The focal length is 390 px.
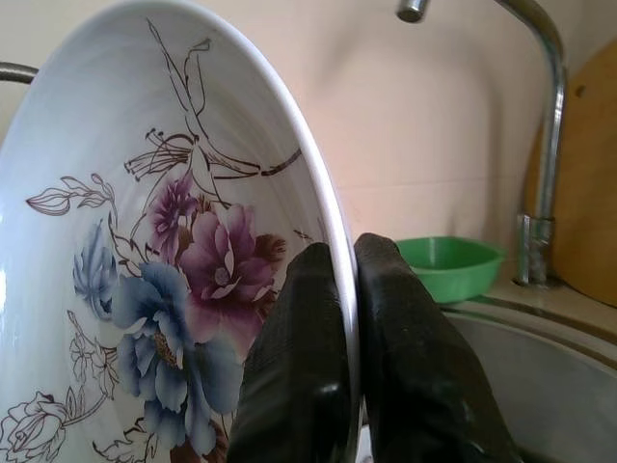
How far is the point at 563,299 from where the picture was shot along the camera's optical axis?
0.43 meters

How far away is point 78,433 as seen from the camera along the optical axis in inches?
6.37

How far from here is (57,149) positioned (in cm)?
17.0

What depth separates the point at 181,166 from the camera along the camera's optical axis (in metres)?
0.14

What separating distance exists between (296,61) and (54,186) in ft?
1.18

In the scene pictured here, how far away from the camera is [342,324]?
6.5cm

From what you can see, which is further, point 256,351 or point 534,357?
point 534,357

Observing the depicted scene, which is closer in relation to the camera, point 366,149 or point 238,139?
point 238,139

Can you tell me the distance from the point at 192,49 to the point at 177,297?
0.08 meters

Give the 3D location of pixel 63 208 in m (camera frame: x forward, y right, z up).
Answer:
(0.175, -0.110, 0.009)

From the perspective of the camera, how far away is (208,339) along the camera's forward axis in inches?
5.09

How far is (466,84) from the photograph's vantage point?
0.50 meters

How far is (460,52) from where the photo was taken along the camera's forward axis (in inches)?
19.30

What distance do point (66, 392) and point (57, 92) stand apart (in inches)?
4.92

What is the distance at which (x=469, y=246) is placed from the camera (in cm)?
50.7

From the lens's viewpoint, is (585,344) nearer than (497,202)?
Yes

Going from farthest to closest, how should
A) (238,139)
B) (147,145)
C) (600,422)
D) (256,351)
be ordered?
(600,422) → (147,145) → (238,139) → (256,351)

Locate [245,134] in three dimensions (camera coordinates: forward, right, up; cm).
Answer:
(12.1, -1.9, 2.9)

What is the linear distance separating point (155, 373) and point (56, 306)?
6.7 cm

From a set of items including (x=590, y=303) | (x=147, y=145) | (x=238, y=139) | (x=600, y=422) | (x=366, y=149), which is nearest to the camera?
(x=238, y=139)

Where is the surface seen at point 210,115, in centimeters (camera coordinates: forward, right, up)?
(12.9, -3.2, 3.7)

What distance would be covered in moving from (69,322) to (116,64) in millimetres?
111

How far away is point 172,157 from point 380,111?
393 mm
